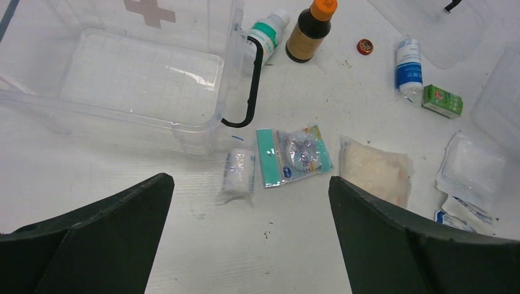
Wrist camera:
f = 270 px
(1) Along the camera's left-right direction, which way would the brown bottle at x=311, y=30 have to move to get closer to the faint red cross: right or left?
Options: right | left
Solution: left
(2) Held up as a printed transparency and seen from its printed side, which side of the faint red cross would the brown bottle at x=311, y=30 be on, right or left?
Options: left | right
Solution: right
